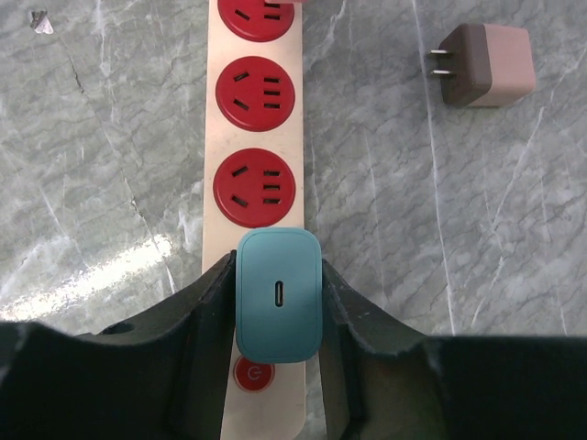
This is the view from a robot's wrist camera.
Operator: In pixel coordinates with the origin at the top-left and y increasing downward, which has the smaller y value: the brown-pink adapter or the teal charger plug?
Robot: The brown-pink adapter.
Operator: If the cream power strip tows the brown-pink adapter behind it, which way is the pair heading in the image, right or left?
Robot: Left.
Operator: To reach the brown-pink adapter starting at the teal charger plug, which would be the wrong way to move in the image, right or left?
Robot: Left.
Operator: If you set aside whichever of the brown-pink adapter and the teal charger plug is farther from the camera, is the brown-pink adapter what remains?
Robot: No.
Operator: Were the photo printed and hung upside down on a wall, which of the teal charger plug or the red power button at (253, 372) would be seen nearer the ceiling?
Robot: The red power button.
